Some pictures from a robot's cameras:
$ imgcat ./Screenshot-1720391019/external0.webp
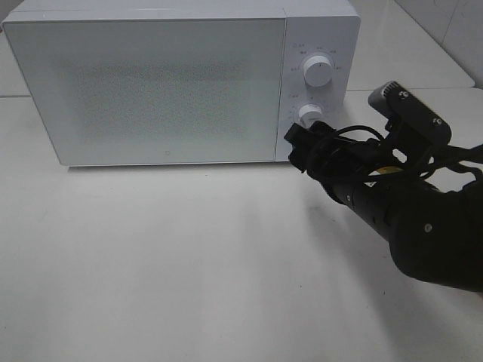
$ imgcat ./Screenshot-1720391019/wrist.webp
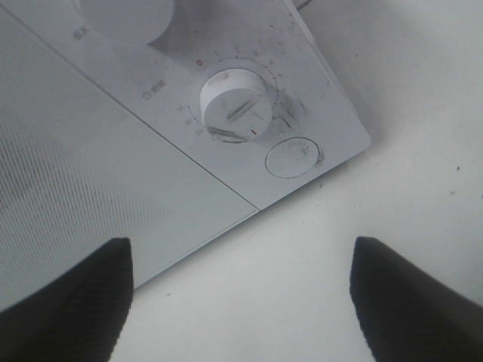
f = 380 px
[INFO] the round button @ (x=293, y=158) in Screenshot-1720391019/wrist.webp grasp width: 3 cm
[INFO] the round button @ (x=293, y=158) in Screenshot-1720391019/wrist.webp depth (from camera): 24 cm
